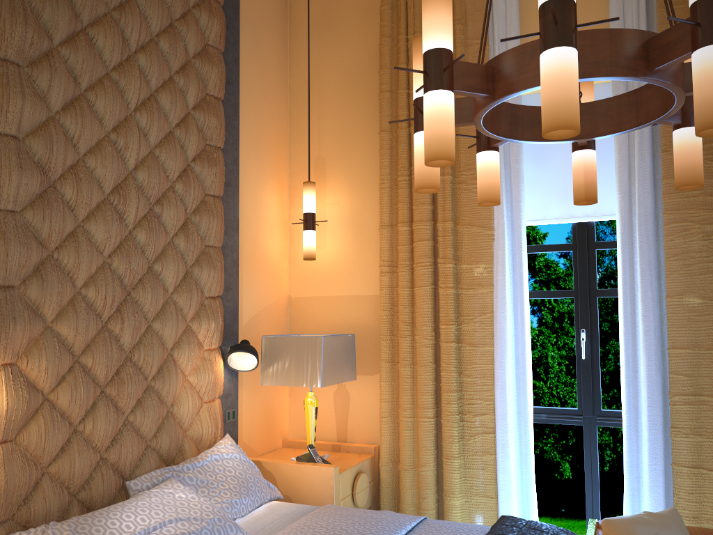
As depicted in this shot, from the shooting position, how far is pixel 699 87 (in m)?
1.46

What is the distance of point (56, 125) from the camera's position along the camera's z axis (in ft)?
8.46

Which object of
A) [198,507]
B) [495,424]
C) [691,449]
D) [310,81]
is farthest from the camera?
[310,81]

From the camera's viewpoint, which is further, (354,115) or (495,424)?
(354,115)

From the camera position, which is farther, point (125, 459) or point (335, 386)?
point (335, 386)

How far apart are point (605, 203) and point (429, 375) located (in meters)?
1.54

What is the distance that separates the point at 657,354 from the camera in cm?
335

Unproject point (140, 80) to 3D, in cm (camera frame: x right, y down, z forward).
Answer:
(-106, -98, 302)

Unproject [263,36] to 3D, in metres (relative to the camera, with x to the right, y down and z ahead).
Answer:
(-0.64, -1.69, 4.28)

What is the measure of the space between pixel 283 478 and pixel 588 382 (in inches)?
77.0

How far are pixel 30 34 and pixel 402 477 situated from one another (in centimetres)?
303

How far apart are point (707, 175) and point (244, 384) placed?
115 inches

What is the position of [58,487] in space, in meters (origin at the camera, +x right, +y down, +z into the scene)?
(-1.22, 0.85, 2.52)

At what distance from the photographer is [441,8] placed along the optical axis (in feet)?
5.66

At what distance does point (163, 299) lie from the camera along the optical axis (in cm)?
313

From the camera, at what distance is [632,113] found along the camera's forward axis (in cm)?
207

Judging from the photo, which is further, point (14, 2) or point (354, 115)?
point (354, 115)

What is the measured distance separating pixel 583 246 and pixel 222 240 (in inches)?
88.0

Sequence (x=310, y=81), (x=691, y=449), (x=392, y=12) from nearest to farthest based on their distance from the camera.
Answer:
(x=691, y=449), (x=392, y=12), (x=310, y=81)

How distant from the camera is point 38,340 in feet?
8.13

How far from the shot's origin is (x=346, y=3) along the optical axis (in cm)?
442

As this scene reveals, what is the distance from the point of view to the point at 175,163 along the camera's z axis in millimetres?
3236

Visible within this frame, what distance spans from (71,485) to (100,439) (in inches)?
8.6
